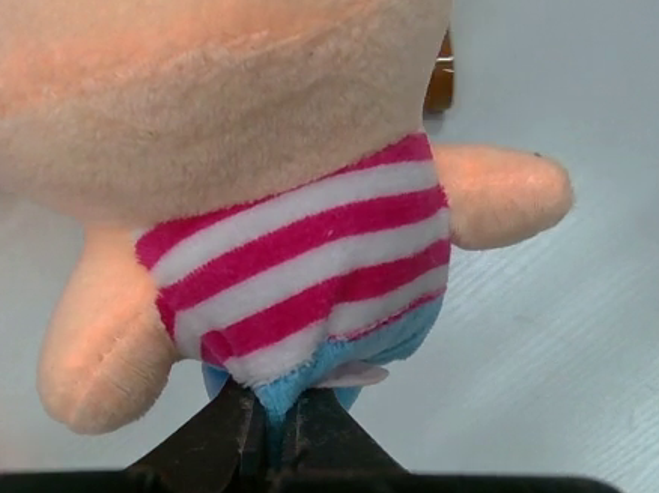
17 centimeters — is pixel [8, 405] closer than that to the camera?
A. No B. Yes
A. No
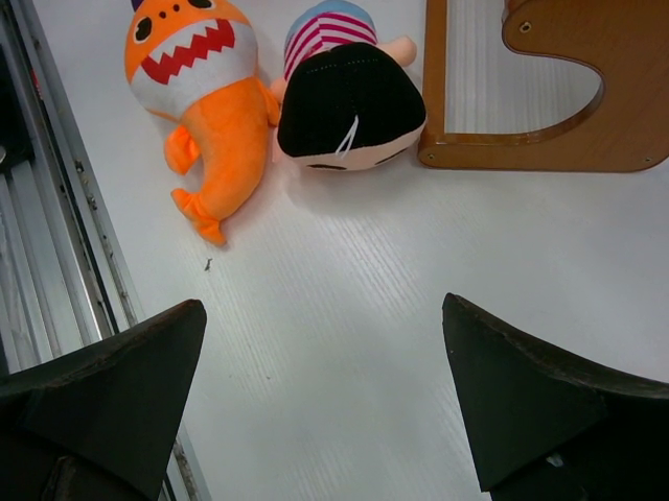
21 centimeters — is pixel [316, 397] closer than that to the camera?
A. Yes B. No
B. No
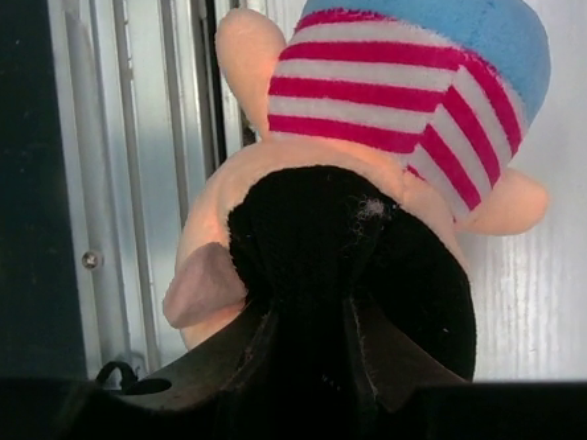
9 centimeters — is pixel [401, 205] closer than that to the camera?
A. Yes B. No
B. No
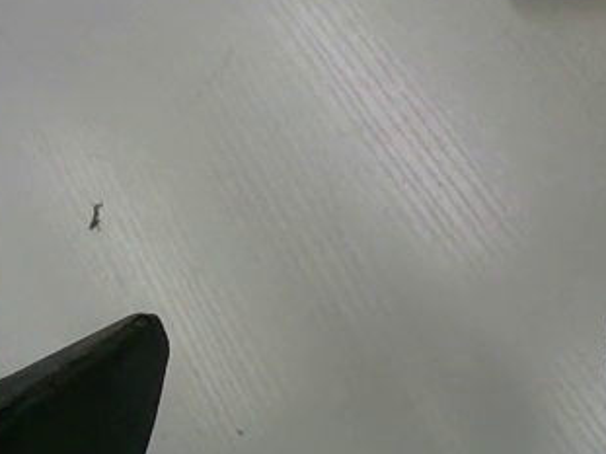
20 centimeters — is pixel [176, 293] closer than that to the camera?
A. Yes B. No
B. No
